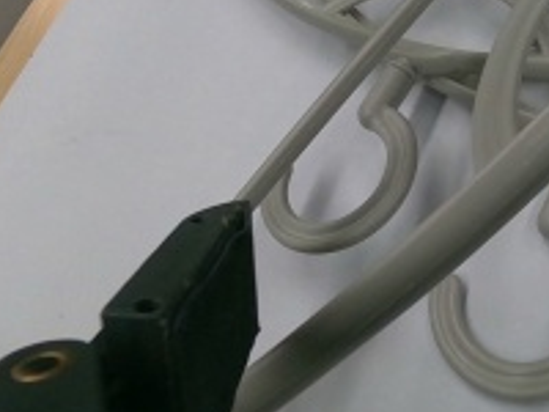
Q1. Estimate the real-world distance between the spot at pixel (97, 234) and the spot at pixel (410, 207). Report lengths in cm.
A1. 16.8

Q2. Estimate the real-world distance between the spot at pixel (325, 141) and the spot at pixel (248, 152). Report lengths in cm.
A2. 4.1

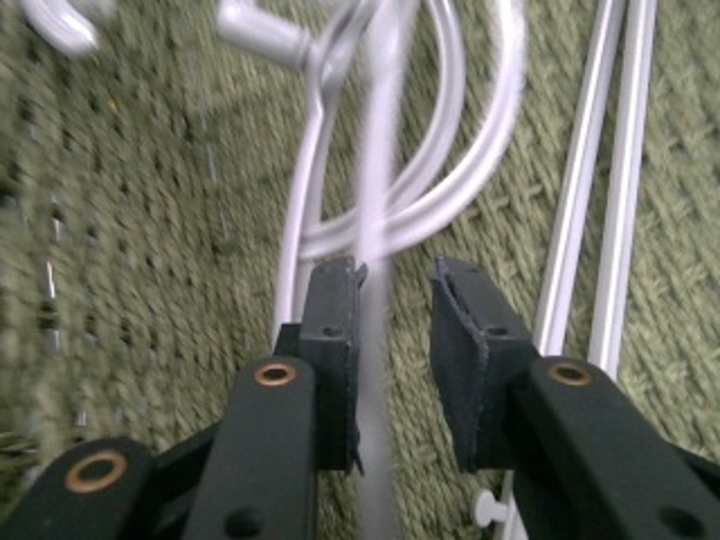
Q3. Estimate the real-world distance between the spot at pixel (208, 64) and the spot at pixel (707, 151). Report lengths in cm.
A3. 20.5

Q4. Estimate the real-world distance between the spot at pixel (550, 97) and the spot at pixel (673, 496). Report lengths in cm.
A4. 17.2

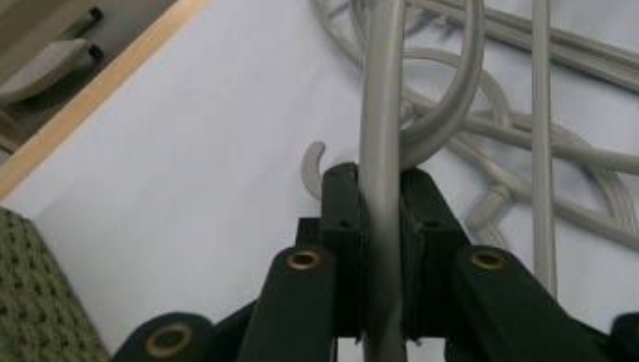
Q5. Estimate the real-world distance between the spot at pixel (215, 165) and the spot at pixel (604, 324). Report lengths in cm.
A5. 25.9

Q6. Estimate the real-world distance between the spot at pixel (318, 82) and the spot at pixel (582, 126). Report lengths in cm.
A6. 18.5

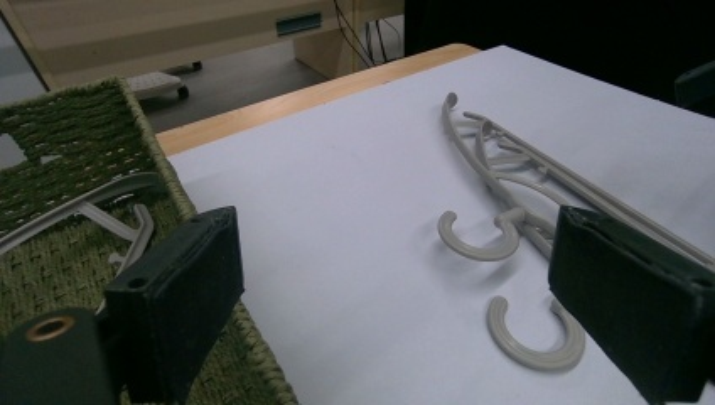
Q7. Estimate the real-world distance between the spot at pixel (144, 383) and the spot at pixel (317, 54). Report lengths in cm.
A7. 206.1

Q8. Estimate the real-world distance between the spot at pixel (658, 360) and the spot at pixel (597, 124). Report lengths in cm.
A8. 49.4

